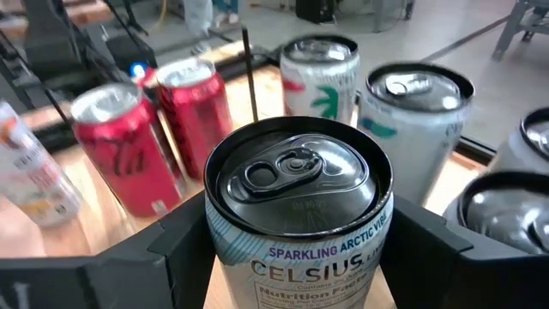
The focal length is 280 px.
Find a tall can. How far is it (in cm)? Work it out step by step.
Location: (298, 178)
Endpoints: (207, 212), (391, 212)
Apparent size = 391 - 207 = 184 px
True size ≈ 5.0 cm
Distance = focal length * true size / apparent size = 280 * 5.0 / 184 = 7.6 cm
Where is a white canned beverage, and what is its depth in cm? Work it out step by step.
Location: (414, 112)
Endpoints: (361, 101), (453, 147)
Apparent size = sqrt((453 - 361)^2 + (147 - 101)^2) = 103 px
True size ≈ 5.4 cm
Distance = focal length * true size / apparent size = 280 * 5.4 / 103 = 14.7 cm
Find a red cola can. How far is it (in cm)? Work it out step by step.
Location: (118, 133)
Endpoints: (98, 169), (162, 130)
Apparent size = sqrt((162 - 98)^2 + (169 - 130)^2) = 75 px
True size ≈ 6.1 cm
Distance = focal length * true size / apparent size = 280 * 6.1 / 75 = 22.8 cm
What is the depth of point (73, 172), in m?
0.419
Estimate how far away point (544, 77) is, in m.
2.082
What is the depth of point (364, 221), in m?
0.067
